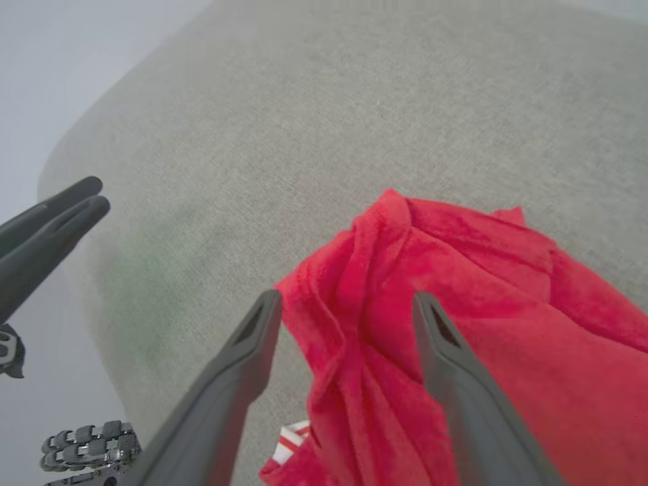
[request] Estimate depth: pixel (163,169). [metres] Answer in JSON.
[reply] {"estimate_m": 0.323}
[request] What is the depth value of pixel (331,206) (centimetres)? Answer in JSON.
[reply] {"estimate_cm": 22.7}
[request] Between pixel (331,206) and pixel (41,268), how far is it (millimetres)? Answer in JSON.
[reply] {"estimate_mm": 161}
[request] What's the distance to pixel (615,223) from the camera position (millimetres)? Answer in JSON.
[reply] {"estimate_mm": 162}
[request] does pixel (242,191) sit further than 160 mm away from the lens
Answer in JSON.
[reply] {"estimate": true}
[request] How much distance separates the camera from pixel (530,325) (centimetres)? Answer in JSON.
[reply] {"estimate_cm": 13.5}
